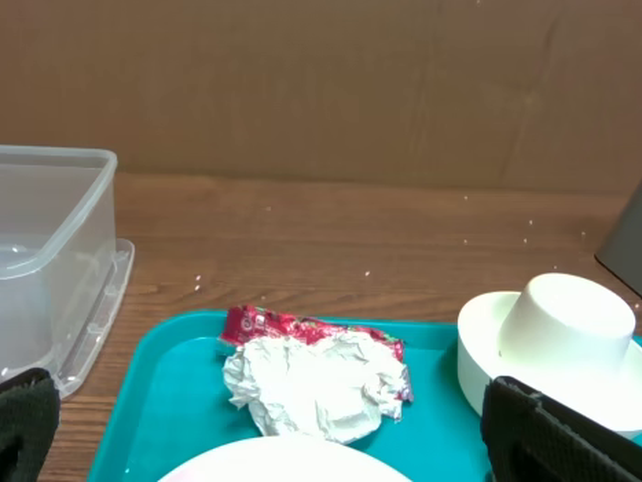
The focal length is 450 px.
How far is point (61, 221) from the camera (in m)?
0.411
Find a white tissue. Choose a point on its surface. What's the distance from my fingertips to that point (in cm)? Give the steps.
Where the fingertips would meet: pixel (268, 394), depth ≈ 9.5 cm
White tissue: pixel (318, 390), depth ≈ 25.3 cm
Forward = object depth - fingertip depth = 25.3 - 9.5 = 15.8 cm
Right of the fingertips ≈ 2.7 cm
Down from the fingertips ≈ 5.4 cm
Distance = sqrt(forward^2 + right^2 + down^2) = sqrt(15.8^2 + 2.7^2 + 5.4^2) = 16.9 cm
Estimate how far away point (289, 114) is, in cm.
56.5
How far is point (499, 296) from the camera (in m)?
0.328
